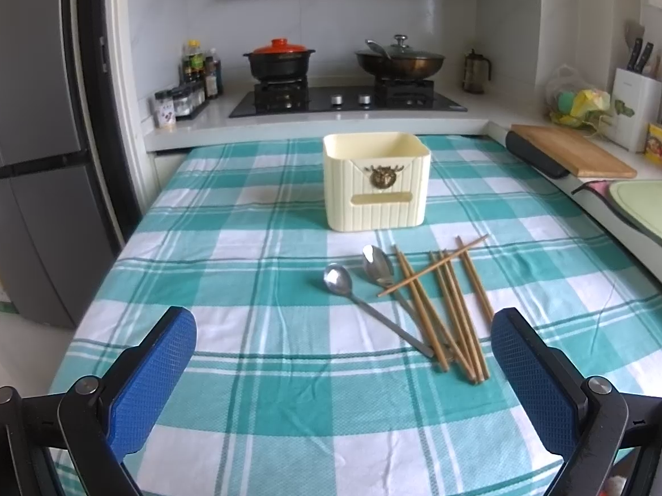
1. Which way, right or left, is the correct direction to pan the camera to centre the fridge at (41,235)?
left
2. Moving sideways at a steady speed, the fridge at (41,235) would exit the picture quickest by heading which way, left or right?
left
